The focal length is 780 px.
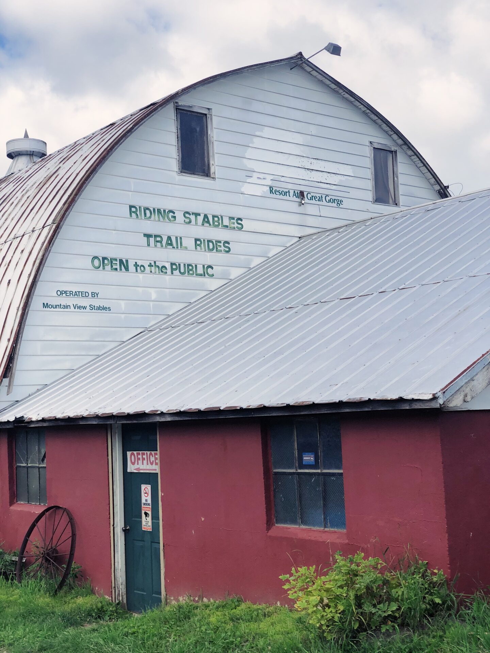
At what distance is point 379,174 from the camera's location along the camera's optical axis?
18.8 metres

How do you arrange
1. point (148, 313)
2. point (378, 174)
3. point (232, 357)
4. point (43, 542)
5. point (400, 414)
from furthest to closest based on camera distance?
point (378, 174), point (148, 313), point (43, 542), point (232, 357), point (400, 414)

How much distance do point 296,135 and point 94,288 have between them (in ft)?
20.2

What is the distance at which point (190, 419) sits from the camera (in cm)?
948

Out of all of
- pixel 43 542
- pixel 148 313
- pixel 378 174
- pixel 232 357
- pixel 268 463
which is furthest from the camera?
pixel 378 174

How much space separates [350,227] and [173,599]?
796 centimetres

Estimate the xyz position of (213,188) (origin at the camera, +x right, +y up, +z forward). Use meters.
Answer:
(-0.64, 2.80, 15.88)

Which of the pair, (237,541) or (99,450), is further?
(99,450)

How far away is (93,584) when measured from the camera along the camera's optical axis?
11266 millimetres

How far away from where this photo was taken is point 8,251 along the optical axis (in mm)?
14836

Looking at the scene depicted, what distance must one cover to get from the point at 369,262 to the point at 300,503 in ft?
14.9

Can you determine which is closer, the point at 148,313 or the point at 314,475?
the point at 314,475

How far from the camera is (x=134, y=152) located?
14891mm

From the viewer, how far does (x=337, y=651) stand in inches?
241

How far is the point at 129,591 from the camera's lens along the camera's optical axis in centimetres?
1091

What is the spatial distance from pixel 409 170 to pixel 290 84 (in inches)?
150

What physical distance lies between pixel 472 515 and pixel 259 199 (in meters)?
10.7

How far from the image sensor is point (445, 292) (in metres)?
8.96

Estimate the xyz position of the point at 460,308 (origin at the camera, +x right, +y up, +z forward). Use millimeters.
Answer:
(2268, 185, 8258)

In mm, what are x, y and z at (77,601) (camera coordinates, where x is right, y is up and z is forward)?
(-2247, -3681, 10484)

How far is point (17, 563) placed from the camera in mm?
11734

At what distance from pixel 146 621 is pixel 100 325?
6696mm

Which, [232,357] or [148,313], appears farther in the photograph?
[148,313]
